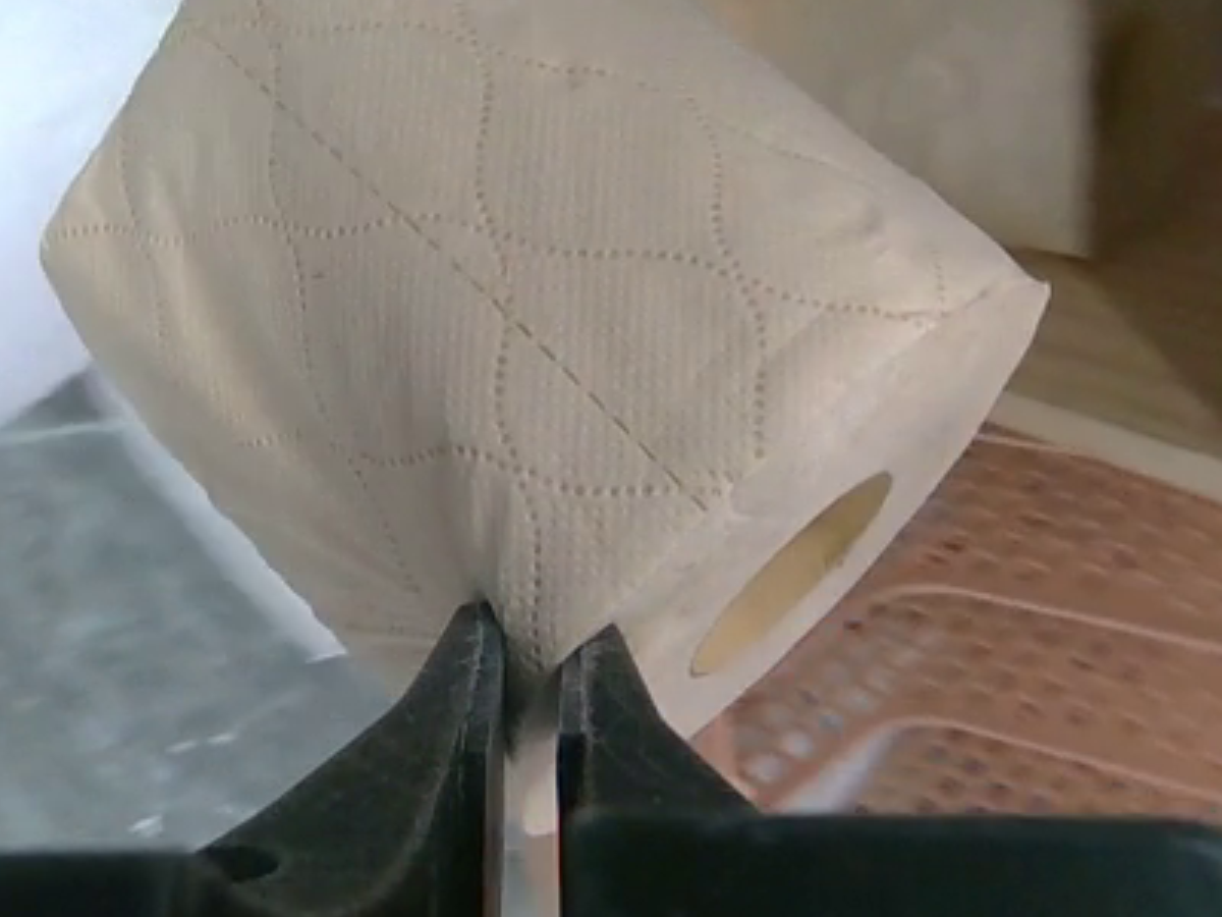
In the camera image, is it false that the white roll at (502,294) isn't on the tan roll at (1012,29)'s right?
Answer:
No
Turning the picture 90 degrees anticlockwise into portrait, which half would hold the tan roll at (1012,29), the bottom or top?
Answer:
Top
